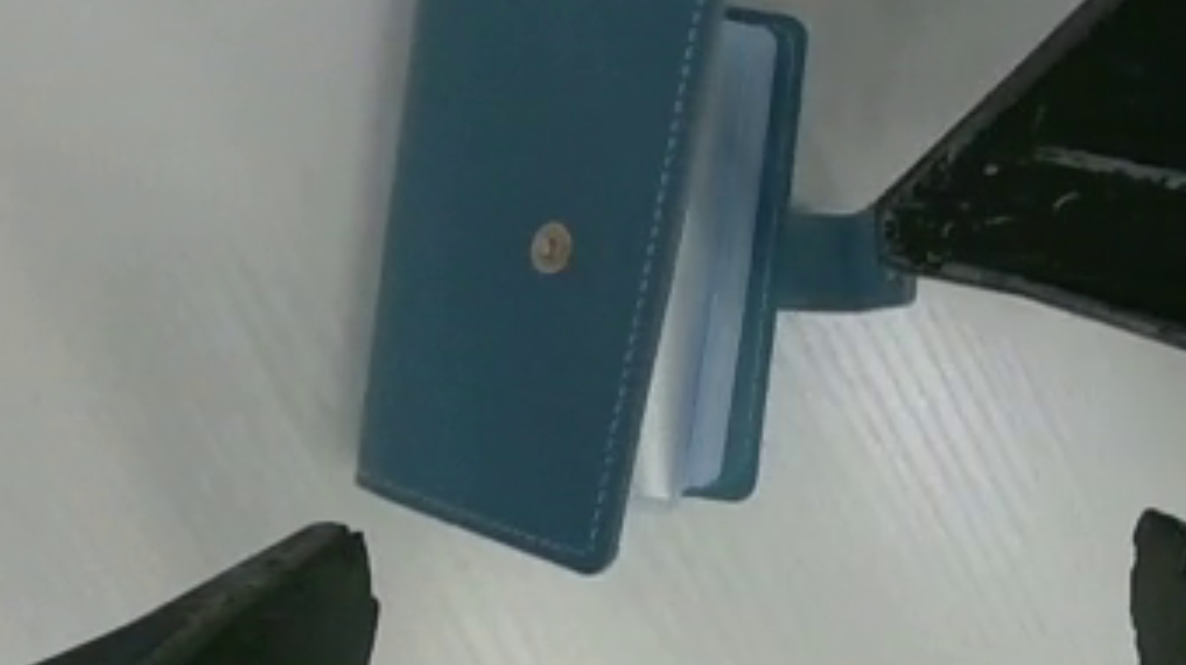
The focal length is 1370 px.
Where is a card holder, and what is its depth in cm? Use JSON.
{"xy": [558, 131], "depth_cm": 24.2}
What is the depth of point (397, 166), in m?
0.268
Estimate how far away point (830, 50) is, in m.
0.296
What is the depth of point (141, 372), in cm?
26.7
